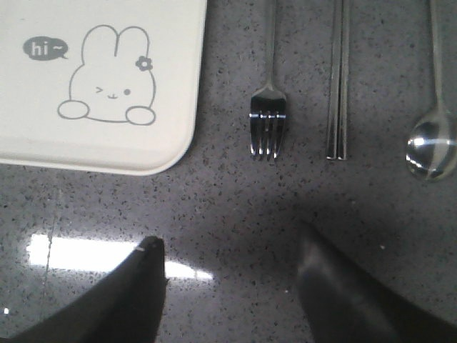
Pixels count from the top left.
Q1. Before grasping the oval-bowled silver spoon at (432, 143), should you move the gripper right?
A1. yes

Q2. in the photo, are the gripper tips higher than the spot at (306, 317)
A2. yes

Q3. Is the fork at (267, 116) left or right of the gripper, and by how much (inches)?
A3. 0.9 inches to the right

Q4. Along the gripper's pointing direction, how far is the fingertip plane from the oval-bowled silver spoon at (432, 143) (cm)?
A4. about 13.4 centimeters

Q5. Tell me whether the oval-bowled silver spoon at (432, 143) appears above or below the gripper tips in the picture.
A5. above

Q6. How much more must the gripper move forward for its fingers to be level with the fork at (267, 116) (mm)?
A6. about 137 millimeters

